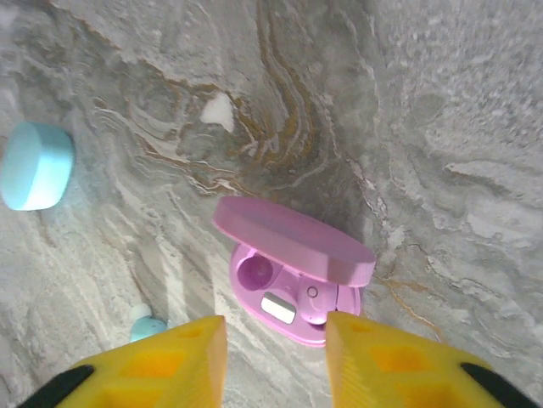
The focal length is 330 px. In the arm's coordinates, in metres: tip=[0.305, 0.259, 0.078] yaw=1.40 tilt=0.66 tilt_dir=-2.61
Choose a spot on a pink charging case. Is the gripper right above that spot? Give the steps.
Pink charging case: at (288, 306)
Where the gripper would land: (316, 302)
Offset right in the image ≈ -0.014 m
Offset up in the image ≈ -0.003 m
Image right, in the arm's axes = (cos(yaw), sin(yaw)) = (cos(1.40), sin(1.40)) = (0.170, 0.985)
Image up, in the arm's axes = (-sin(yaw), cos(yaw)) = (-0.985, 0.170)
Move = offset right × image right + offset up × image up = -0.014 × (0.170, 0.985) + (-0.003) × (-0.985, 0.170) = (0.001, -0.014) m
Target = tip + move = (0.305, 0.259) + (0.001, -0.014) = (0.306, 0.245) m
Length of the move = √(0.001² + (-0.014)²) = 0.014 m
Lined up (within 0.02 m)? 0.014 < 0.02, so yes
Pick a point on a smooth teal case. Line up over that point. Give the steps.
Smooth teal case: at (34, 166)
Where the gripper would land: (316, 302)
Offset right in the image ≈ -0.179 m
Offset up in the image ≈ 0.067 m
Image right, in the arm's axes = (cos(yaw), sin(yaw)) = (cos(1.40), sin(1.40)) = (0.170, 0.985)
Image up, in the arm's axes = (-sin(yaw), cos(yaw)) = (-0.985, 0.170)
Move = offset right × image right + offset up × image up = -0.179 × (0.170, 0.985) + 0.067 × (-0.985, 0.170) = (-0.096, -0.165) m
Target = tip + move = (0.305, 0.259) + (-0.096, -0.165) = (0.209, 0.094) m
Length of the move = √((-0.096)² + (-0.165)²) = 0.191 m
Lined up to begin with (within 0.02 m)? 0.191 ≥ 0.02, so no
